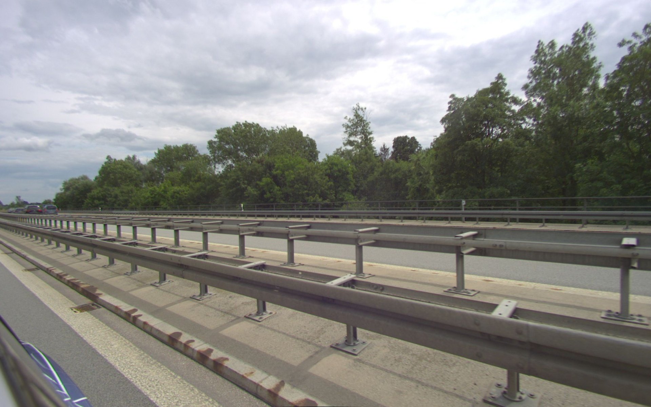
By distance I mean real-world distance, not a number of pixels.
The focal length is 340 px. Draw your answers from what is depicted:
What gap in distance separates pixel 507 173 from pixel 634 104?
9.51m

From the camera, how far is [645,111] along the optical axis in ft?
55.6

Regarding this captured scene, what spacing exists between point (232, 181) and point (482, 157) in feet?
123

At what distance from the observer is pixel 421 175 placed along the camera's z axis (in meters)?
34.9

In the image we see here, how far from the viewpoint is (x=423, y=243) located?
13.9 feet

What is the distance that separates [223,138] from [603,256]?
62.0m

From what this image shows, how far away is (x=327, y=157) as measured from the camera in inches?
1905

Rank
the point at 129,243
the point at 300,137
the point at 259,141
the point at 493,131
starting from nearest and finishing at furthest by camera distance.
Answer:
the point at 129,243 → the point at 493,131 → the point at 259,141 → the point at 300,137

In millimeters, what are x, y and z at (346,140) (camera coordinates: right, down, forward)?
(5569, -12877, 72000)

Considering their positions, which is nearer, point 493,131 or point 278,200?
point 493,131

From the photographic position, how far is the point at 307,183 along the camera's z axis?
44557 mm

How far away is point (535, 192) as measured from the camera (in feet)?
77.8

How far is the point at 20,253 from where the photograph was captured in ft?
35.1

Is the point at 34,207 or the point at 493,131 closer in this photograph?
the point at 493,131

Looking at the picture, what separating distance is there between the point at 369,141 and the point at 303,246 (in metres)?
65.7

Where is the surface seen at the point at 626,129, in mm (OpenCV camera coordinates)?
(16190, -3776, 17901)

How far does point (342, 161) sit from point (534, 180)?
26.3m

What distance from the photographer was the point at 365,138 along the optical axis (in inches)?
2842

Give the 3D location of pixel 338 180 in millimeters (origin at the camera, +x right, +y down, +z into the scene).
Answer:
(2583, -2877, 47060)

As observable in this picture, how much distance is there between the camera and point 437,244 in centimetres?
409

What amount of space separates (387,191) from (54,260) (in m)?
38.8

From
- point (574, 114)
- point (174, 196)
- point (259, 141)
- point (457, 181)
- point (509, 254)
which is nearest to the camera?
point (509, 254)

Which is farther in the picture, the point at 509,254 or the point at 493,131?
the point at 493,131
